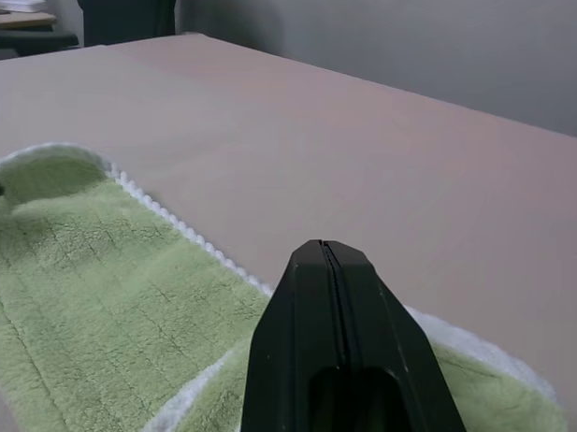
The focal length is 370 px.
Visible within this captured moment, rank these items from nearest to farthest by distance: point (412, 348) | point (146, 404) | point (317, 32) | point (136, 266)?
point (412, 348), point (146, 404), point (136, 266), point (317, 32)

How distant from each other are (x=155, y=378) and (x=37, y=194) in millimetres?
137

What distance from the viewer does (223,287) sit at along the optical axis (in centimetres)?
15.5

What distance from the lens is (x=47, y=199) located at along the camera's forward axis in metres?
0.197

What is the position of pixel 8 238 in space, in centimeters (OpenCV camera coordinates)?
(-13.5, 1.1, 17.4)

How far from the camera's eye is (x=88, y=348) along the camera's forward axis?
133 millimetres

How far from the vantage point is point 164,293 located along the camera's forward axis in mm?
151

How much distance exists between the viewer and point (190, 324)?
0.138m

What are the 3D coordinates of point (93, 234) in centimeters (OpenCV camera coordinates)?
(-9.6, 0.9, 17.9)

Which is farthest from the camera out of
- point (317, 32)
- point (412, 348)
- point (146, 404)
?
point (317, 32)

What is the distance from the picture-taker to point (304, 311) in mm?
65

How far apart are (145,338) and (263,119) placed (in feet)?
0.926

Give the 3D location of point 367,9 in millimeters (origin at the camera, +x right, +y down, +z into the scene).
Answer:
(175, -459, 815)

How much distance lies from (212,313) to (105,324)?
0.042 m

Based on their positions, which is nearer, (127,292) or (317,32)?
(127,292)

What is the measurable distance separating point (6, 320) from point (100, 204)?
0.077 meters

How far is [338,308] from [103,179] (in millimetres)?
205

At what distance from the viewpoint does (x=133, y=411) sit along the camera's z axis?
0.113m

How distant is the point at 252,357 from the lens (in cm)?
6.4

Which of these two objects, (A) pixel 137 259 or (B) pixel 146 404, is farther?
(A) pixel 137 259

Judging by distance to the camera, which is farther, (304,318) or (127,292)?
(127,292)

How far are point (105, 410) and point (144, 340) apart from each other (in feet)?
0.083

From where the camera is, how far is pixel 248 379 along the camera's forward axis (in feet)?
0.202
